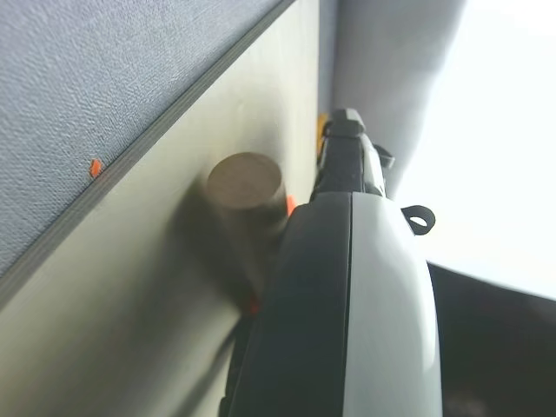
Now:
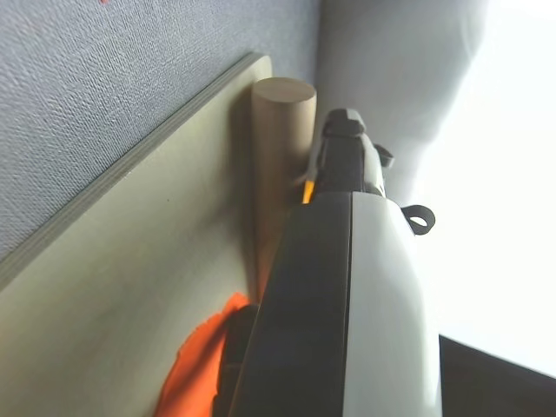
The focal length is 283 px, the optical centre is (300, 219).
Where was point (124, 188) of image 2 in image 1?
[252, 52]
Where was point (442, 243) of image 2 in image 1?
[451, 176]
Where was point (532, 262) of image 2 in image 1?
[532, 185]
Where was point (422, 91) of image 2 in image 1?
[429, 25]
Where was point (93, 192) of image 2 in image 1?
[237, 50]
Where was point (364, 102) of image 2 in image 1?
[379, 40]
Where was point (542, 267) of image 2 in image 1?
[542, 189]
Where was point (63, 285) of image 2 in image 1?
[226, 105]
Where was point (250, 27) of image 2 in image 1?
out of view
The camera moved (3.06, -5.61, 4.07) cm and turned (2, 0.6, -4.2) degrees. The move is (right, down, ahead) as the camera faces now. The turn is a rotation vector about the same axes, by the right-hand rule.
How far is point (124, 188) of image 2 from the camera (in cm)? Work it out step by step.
In image 1: (252, 52)
Lens distortion: small
With the camera's turn undone = (252, 52) rotated by (-2, -0.6, 4.2) degrees = (262, 62)
Disparity in x = 262 − 124 = 138 px
Pixels from centre = 262 − 300 = -38 px
Depth = (focal length × move right − pixels from centre × move ahead) ÷ disparity = (283 × 3.06 − (-38) × 4.07) ÷ 138 = (865.98 − (-154.66)) ÷ 138 = 1020.64 ÷ 138 = 7.4 cm
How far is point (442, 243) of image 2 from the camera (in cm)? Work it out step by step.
In image 1: (451, 176)
Lens distortion: small
With the camera's turn undone = (451, 176) rotated by (-2, -0.6, 4.2) degrees = (449, 197)
Disparity in y = 197 − 243 = -46 px
Pixels from centre = 197 − 219 = -22 px
Depth = (focal length × move down − pixels from centre × move ahead) ÷ disparity = (283 × (-5.61) − (-22) × 4.07) ÷ (-46) = (-1587.63 − (-89.54)) ÷ (-46) = -1498.09 ÷ (-46) = 32.6 cm
